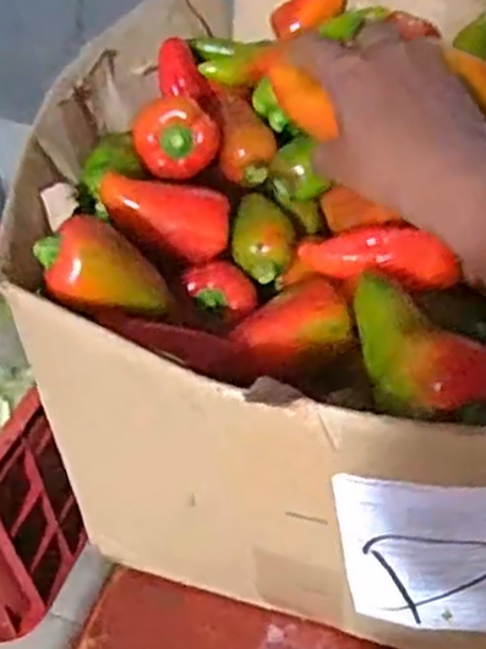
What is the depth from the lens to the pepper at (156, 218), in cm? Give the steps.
Edge pixels: (99, 201), (230, 221)
True size parallel to the image plane ≈ 7.2 cm
Size in the image = √((230 - 99)² + (221 - 201)²) = 133 px
Focal length ≈ 850 px
Depth = focal length × true size / size in the image = 850 × 7.2 / 133 = 46.0 cm
